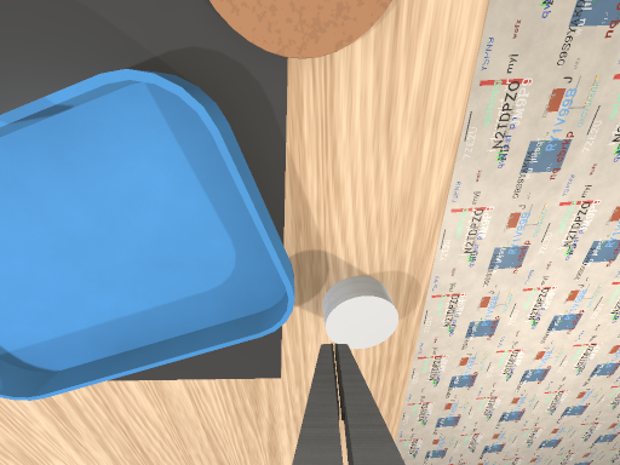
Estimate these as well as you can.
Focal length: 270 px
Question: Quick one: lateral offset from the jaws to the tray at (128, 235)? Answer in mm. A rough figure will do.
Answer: 130 millimeters to the left

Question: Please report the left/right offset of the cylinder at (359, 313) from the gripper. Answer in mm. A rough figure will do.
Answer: 25 millimeters to the right

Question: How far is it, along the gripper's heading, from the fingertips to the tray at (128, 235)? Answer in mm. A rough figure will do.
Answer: 70 millimeters

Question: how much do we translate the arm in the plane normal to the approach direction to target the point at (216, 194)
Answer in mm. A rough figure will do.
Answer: 69 millimeters to the left and 50 millimeters up

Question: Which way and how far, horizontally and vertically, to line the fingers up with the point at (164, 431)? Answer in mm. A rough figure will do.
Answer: 170 millimeters to the left and 222 millimeters down

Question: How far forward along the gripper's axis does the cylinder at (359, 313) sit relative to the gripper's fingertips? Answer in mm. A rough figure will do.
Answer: 63 millimeters

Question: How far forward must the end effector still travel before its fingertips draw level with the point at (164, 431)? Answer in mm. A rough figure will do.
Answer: 82 millimeters

